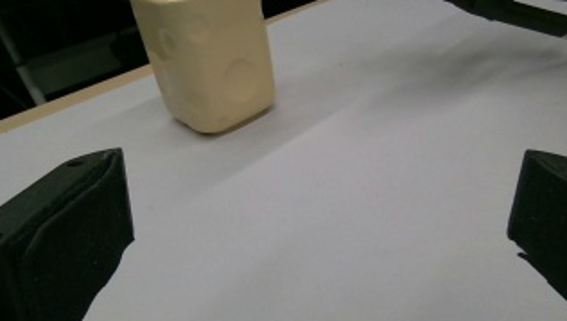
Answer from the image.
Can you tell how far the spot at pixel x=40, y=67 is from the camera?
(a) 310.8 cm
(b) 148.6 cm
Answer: b
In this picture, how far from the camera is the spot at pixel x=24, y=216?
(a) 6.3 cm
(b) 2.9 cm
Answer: a
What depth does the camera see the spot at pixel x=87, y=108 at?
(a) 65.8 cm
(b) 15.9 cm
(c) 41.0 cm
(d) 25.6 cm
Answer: c
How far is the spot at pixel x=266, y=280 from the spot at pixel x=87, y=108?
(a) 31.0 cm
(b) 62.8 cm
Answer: a
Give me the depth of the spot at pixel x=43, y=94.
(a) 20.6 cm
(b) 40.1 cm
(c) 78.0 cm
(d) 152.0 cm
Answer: d
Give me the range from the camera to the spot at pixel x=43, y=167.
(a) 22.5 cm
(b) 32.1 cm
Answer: b
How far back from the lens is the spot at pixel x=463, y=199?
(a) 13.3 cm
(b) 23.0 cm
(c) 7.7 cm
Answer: b
